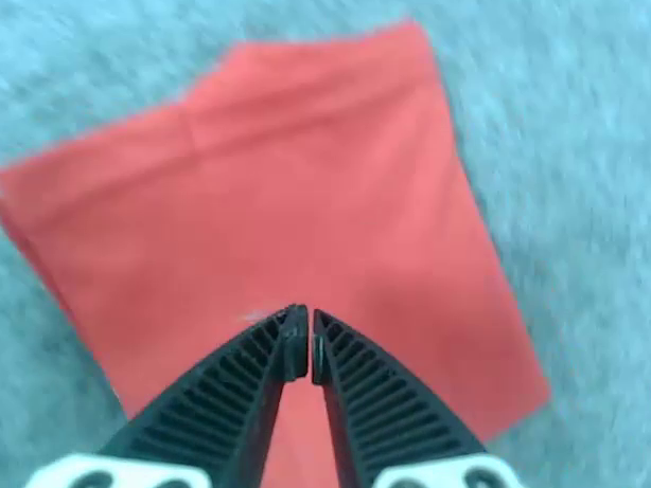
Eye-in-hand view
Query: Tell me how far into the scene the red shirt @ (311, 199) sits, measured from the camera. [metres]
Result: Approximately 0.185 m.
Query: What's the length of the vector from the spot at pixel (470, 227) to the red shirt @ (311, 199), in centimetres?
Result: Approximately 6.6 cm.
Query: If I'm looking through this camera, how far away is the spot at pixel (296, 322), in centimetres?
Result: Approximately 12.5 cm.
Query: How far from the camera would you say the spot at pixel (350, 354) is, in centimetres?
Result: Approximately 11.4 cm.
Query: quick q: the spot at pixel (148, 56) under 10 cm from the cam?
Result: No.
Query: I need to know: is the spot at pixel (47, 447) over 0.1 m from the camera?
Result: Yes.
